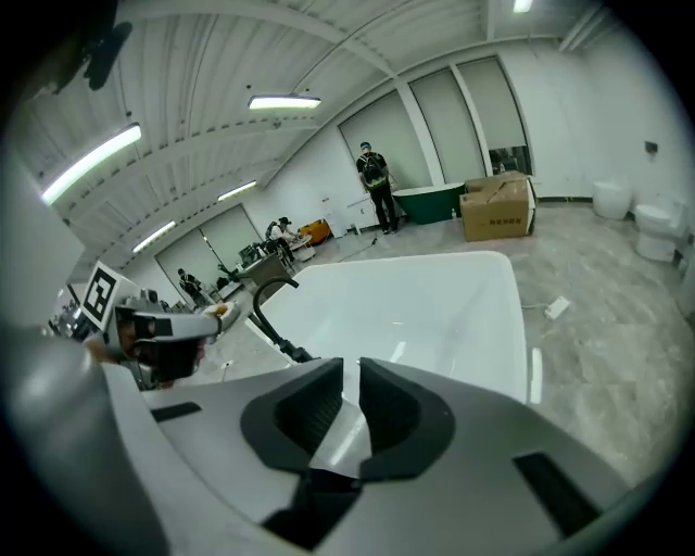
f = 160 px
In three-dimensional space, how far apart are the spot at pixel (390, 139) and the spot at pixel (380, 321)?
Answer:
3.51 metres
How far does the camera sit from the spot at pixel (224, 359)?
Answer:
1.78 metres
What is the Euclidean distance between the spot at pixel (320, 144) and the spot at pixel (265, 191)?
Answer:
3.27 metres
